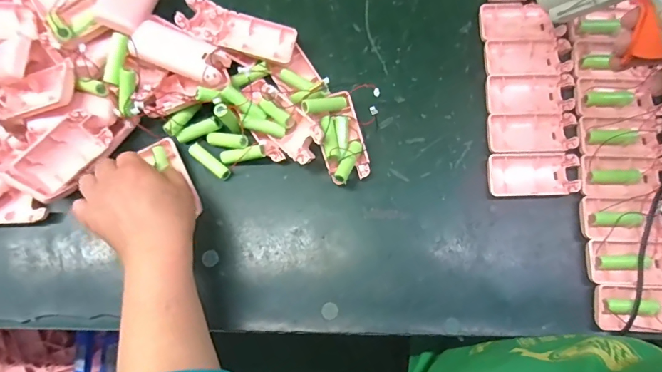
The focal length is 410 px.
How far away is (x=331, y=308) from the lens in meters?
0.42

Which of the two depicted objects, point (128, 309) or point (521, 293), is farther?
point (521, 293)

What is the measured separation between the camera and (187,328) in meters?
0.35

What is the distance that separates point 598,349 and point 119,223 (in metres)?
0.42

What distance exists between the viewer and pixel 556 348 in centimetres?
33.4

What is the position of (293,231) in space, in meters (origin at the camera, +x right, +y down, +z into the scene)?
(-0.038, 0.051, 0.443)

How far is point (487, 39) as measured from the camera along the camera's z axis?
0.47 m

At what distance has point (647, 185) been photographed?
40.5 cm

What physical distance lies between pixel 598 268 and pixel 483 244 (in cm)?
11.5

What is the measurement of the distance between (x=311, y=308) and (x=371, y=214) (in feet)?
0.39

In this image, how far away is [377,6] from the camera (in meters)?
0.51

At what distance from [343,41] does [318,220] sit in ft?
0.71

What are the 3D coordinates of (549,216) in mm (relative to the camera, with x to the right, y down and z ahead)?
(234, 33, 410)

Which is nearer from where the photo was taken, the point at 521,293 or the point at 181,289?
the point at 181,289

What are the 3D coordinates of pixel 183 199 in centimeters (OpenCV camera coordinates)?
(-13.5, 1.5, 40.0)

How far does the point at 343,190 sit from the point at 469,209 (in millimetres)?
139

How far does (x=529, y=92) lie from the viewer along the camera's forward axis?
0.45 metres

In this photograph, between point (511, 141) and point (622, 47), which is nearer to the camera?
point (622, 47)

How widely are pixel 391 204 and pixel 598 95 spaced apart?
260 mm

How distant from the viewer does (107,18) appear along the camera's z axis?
44.9 centimetres

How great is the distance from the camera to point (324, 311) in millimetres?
416
